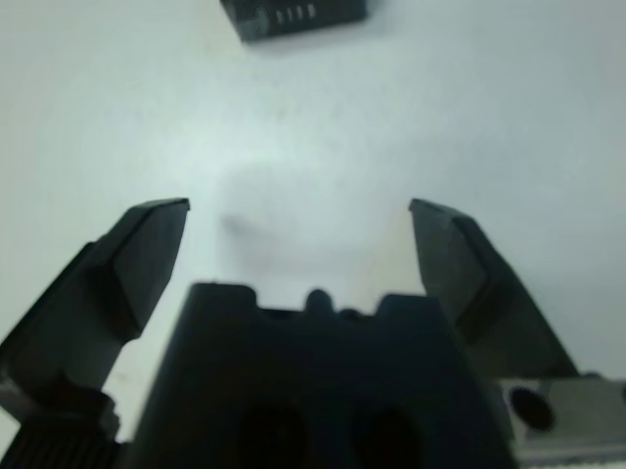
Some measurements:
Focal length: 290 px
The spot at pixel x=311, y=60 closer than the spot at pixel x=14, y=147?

Yep.

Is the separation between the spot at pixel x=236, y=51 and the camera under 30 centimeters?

Yep.

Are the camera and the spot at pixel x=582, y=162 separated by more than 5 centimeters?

Yep.

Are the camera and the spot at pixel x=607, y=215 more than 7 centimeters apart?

Yep.

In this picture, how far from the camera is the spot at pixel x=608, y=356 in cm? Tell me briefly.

11.0 centimeters or so.

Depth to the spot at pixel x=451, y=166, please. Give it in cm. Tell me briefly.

Somewhere near 11.8 centimeters.

